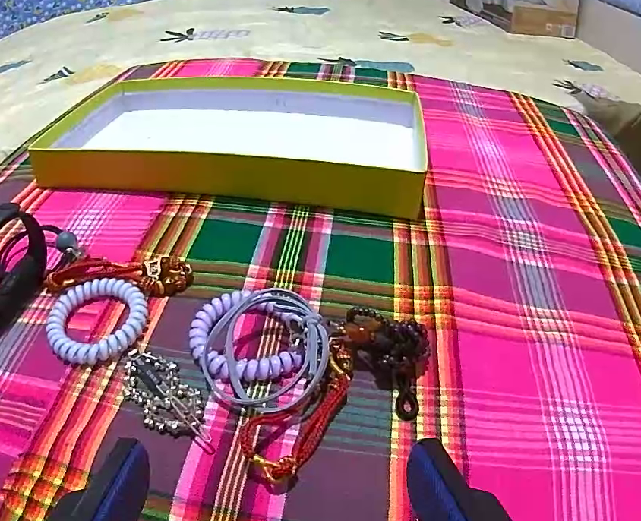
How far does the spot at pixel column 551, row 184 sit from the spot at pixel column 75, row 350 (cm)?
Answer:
35.4 centimetres
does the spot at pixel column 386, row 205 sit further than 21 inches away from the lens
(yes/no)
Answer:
No
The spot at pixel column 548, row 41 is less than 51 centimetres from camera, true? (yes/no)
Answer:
No
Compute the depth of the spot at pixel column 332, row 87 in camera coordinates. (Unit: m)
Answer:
0.388 metres
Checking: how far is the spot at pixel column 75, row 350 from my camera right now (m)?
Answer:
0.187 metres
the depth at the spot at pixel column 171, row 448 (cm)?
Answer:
16.2 centimetres
